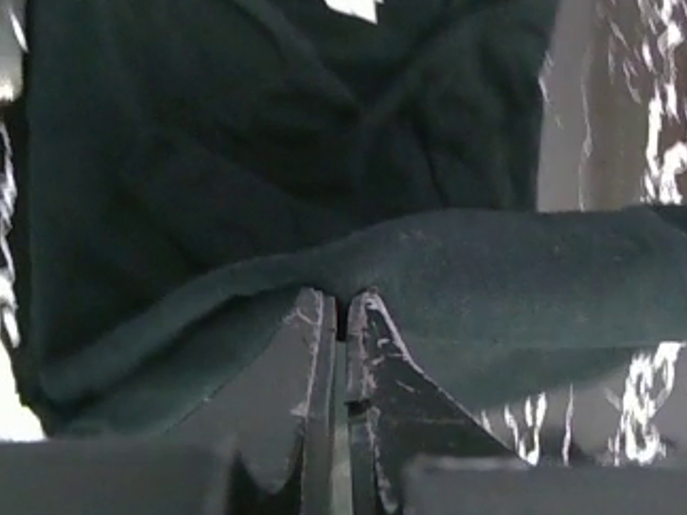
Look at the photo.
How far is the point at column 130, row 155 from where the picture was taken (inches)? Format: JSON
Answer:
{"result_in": 12.7}
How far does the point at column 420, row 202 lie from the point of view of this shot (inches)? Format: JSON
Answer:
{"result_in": 15.6}
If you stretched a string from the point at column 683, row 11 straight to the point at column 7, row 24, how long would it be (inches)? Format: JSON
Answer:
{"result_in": 15.3}
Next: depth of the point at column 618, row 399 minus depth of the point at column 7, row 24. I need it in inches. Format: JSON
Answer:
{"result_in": 9.6}
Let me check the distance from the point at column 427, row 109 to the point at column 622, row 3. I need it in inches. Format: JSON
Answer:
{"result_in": 6.0}
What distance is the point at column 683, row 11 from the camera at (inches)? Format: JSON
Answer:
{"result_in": 19.3}
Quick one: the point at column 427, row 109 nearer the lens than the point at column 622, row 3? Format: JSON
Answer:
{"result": true}
